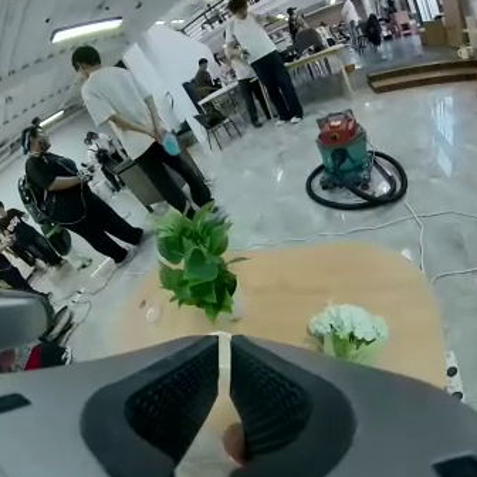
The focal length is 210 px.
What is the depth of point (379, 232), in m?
0.964
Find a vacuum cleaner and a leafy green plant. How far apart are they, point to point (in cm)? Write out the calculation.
Vacuum cleaner: pixel (348, 162), depth ≈ 117.1 cm
Leafy green plant: pixel (198, 288), depth ≈ 39.8 cm
Gap in the image plane ≈ 97.1 cm
Depth gap = 117.1 - 39.8 = 77.3 cm
Straight-line distance = √(gap in the image plane² + depth gap²) = √(97.1² + 77.3²) = 124.1 cm
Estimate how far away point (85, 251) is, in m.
2.845
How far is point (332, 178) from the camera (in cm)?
130.7
